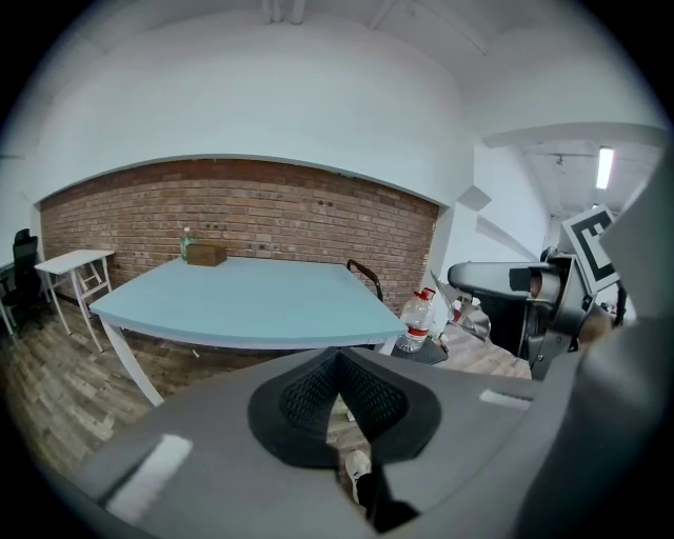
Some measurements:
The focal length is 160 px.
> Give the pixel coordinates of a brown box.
(206,254)
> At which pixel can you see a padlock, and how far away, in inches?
This image doesn't seem to have a padlock in it.
